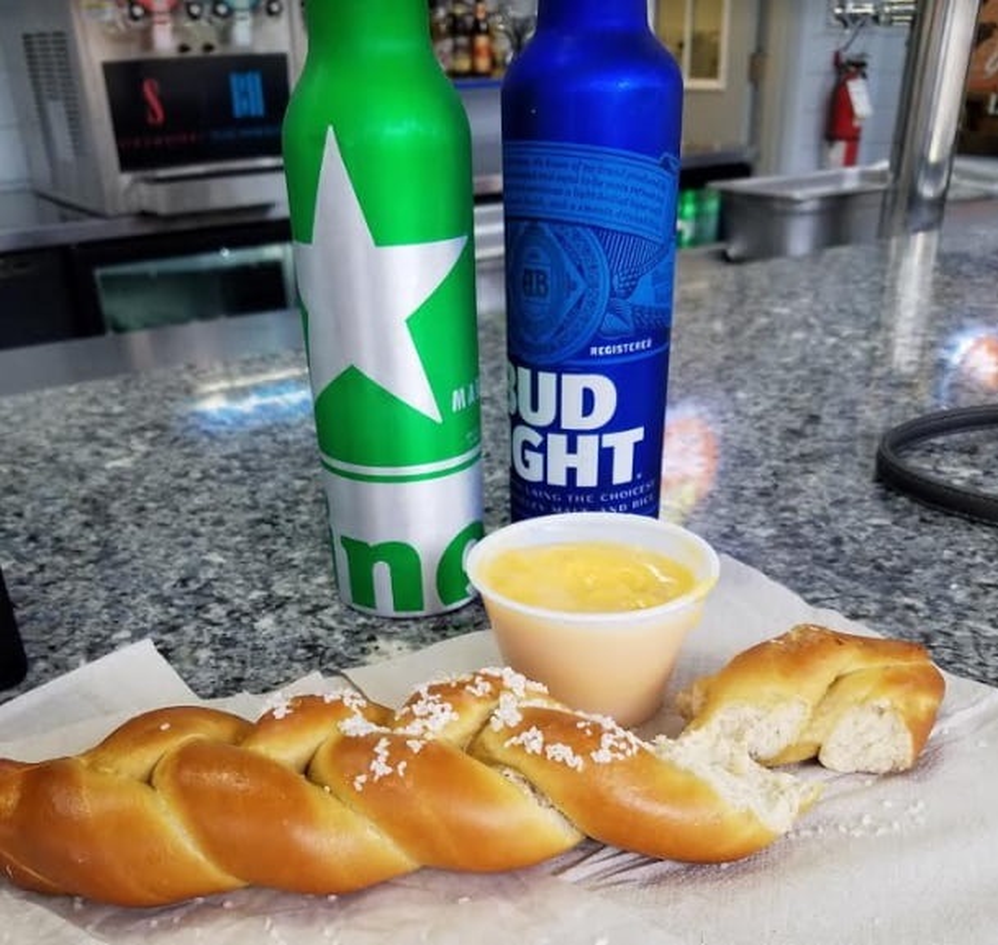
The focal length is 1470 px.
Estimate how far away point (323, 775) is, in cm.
40.9
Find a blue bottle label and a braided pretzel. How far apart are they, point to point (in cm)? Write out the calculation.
Blue bottle label: pixel (589, 325), depth ~ 48.5 cm
Braided pretzel: pixel (823, 700), depth ~ 44.7 cm
Difference in the image plane ~ 13.7 cm
Depth difference = 48.5 - 44.7 = 3.8 cm
Total distance = sqrt(difference in the image plane**2 + depth difference**2) = sqrt(13.7**2 + 3.8**2) = 14.2 cm
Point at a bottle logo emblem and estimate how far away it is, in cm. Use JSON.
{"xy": [364, 292], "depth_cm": 46.9}
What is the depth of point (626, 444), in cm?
50.3
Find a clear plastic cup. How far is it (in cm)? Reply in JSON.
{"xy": [587, 637], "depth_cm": 44.0}
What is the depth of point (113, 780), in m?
0.40
